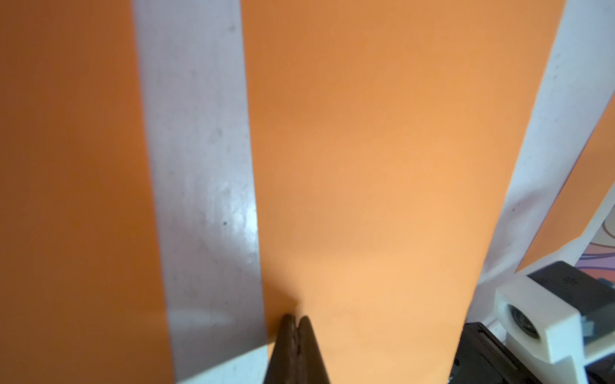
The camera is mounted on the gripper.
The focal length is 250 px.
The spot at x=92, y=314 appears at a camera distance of 5.3 cm.
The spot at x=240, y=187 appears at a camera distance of 6.1 cm.
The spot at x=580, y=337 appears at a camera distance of 14.8 cm.
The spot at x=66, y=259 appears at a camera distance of 4.6 cm.
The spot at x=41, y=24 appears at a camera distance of 3.4 cm.
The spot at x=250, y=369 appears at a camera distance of 9.1 cm.
